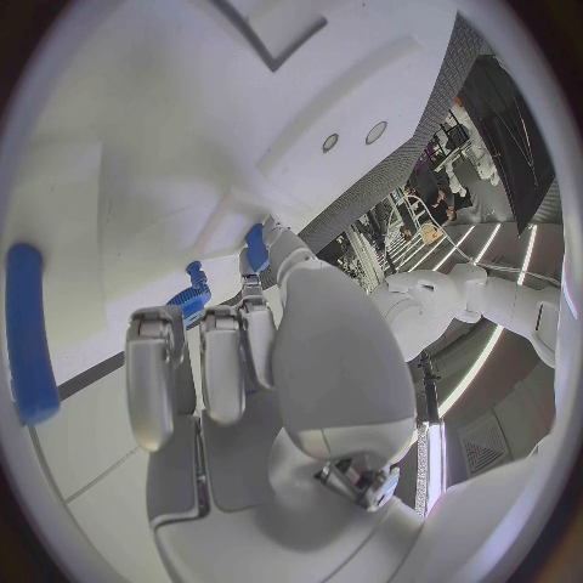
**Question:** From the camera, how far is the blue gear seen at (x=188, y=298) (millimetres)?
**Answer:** 150 mm

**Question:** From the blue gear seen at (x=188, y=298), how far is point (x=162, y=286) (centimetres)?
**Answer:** 4.0 cm

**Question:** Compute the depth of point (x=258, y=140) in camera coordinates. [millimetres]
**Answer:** 64 mm

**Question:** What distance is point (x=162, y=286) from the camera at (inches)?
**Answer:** 4.4 in

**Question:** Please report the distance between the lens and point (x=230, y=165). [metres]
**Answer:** 0.067 m

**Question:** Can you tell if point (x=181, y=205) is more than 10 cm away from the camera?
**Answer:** no

